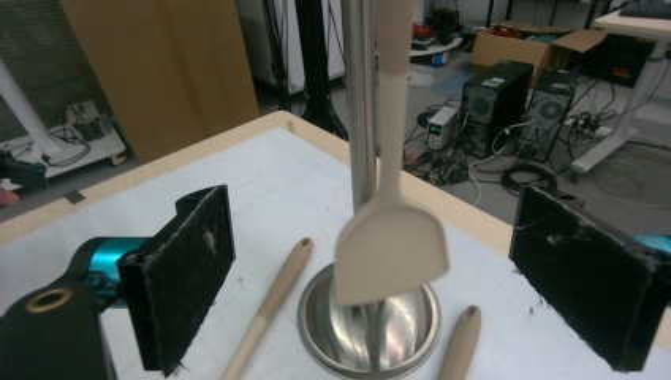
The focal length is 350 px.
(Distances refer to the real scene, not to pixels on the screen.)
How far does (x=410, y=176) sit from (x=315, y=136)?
221mm

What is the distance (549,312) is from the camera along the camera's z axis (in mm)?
340

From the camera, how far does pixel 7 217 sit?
5.144 feet

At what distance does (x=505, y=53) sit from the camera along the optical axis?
2222 millimetres

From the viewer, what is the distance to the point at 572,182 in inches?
57.93

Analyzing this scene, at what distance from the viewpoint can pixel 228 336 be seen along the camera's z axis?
13.75 inches

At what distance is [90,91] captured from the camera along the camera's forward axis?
219.4cm

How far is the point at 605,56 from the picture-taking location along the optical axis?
2.199 m

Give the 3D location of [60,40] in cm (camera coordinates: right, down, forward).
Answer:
(-162.0, -87.5, 201.0)

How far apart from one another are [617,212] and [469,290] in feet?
4.356

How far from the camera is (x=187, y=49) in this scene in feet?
5.681

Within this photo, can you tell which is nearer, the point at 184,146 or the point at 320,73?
the point at 320,73

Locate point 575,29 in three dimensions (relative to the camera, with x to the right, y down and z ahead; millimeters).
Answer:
(1645, -1099, 2346)

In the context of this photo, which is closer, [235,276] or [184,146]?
[235,276]

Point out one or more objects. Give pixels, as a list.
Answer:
- spatula blade [391,247]

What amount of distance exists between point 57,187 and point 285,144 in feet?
5.591

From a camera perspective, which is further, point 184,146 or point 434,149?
point 184,146

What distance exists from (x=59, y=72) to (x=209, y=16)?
3.628 feet
